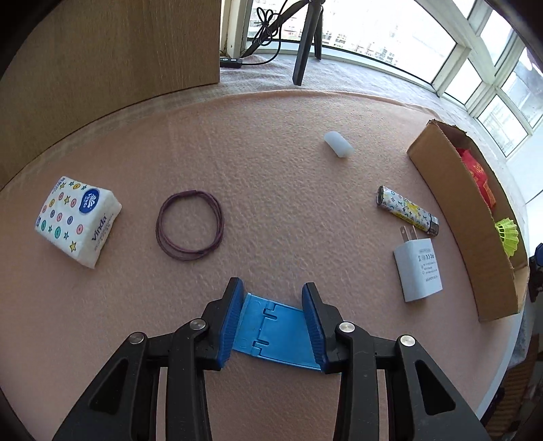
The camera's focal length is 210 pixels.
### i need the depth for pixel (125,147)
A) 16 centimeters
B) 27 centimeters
A)

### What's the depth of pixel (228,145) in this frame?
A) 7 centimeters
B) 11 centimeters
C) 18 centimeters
C)

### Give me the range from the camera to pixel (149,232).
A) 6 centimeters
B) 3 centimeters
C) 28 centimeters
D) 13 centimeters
D)

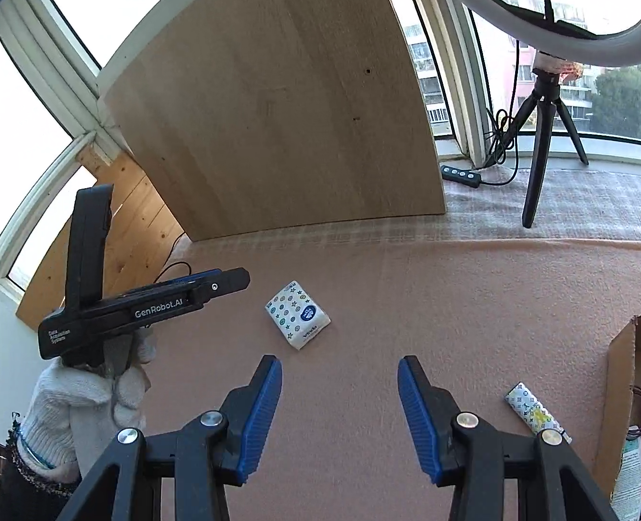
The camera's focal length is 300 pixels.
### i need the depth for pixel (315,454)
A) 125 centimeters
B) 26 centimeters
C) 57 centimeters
B)

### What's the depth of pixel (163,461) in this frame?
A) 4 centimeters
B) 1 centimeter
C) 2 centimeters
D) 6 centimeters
D)

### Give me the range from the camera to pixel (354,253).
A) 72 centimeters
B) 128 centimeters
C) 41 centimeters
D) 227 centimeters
C)

